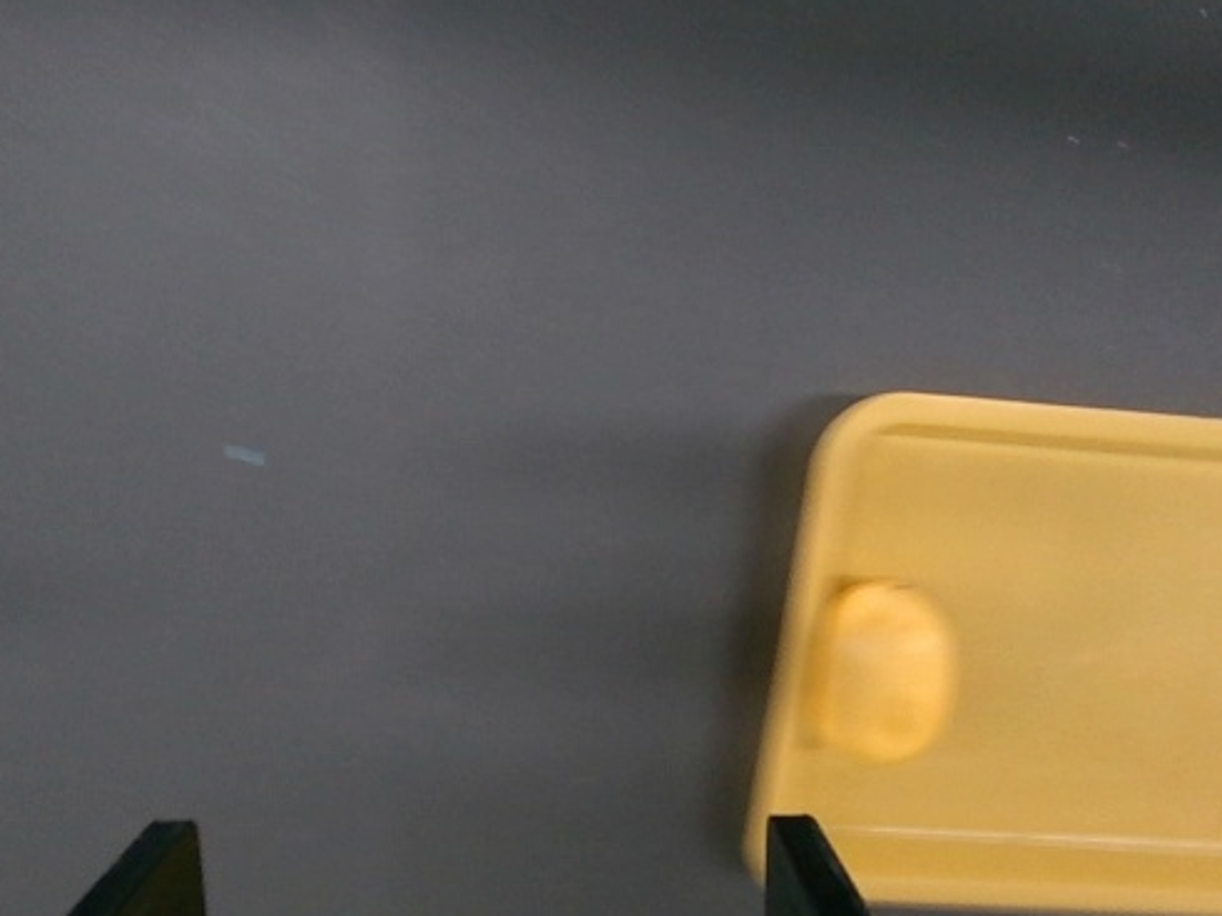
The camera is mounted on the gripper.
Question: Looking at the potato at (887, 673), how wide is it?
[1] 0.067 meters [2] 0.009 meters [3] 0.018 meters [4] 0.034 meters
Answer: 1

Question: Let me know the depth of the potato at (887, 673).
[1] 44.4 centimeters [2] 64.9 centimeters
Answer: 1

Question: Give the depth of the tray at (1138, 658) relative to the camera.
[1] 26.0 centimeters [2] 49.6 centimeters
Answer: 2

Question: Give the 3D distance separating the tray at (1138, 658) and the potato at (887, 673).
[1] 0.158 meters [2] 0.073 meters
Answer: 1

